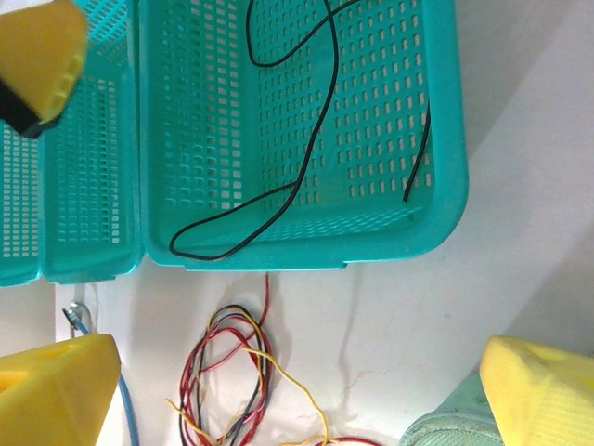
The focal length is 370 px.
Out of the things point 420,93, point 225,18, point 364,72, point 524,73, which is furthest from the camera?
point 225,18

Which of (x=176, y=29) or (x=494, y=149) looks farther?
(x=176, y=29)

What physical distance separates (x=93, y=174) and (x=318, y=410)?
17.44 inches

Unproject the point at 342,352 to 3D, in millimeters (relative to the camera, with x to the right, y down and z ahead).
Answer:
(40, 108, 304)

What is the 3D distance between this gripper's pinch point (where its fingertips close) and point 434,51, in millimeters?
141

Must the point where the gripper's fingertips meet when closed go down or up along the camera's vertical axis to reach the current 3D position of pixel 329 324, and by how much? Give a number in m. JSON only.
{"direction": "down", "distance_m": 0.054}

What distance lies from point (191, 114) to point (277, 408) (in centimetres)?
29.1

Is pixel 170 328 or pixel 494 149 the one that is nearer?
pixel 494 149

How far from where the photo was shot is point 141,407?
504 millimetres

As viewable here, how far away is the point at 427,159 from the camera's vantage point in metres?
0.26

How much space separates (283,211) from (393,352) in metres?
0.15

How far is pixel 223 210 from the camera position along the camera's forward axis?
13.81 inches

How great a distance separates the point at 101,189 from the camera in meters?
0.53

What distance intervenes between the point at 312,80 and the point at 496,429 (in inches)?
11.43

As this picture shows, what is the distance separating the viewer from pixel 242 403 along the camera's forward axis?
378 mm

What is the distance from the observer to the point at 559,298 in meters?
0.21

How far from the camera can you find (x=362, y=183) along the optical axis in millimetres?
295

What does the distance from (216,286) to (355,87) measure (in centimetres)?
25.3

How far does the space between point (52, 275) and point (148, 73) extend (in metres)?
0.29

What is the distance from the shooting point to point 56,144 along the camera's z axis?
1.632ft

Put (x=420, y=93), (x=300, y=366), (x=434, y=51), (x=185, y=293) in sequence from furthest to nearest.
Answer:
(x=185, y=293), (x=300, y=366), (x=420, y=93), (x=434, y=51)

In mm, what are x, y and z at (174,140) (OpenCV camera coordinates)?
(-109, -74, 329)

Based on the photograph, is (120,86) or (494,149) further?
(120,86)

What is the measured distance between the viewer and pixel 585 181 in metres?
0.21

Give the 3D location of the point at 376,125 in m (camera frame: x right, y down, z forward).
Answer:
(0.065, -0.077, 0.290)

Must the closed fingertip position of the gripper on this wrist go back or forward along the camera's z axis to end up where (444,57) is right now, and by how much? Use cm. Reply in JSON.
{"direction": "forward", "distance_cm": 6.3}

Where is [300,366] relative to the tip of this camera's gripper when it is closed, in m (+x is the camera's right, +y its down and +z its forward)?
(0.003, 0.097, 0.238)
